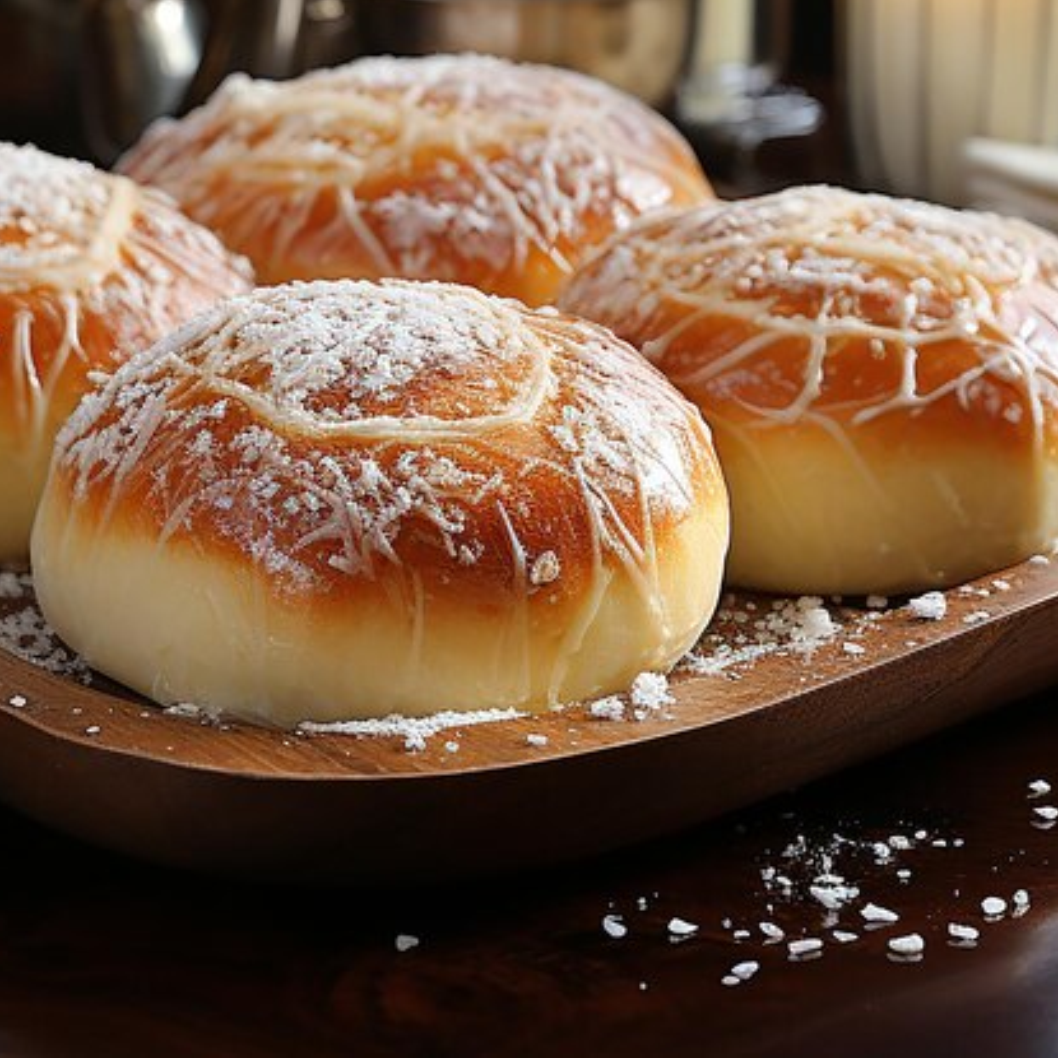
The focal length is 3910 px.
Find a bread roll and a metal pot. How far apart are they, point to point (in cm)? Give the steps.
Bread roll: pixel (381, 511), depth ≈ 66.8 cm
Metal pot: pixel (531, 3), depth ≈ 91.6 cm
Difference across the image ≈ 10.7 cm
Depth difference = 91.6 - 66.8 = 24.8 cm
Total distance = sqrt(difference across the image^2 + depth difference^2) = sqrt(10.7^2 + 24.8^2) = 27.0 cm
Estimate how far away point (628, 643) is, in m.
0.677
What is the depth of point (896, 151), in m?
1.001
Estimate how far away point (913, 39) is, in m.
0.990
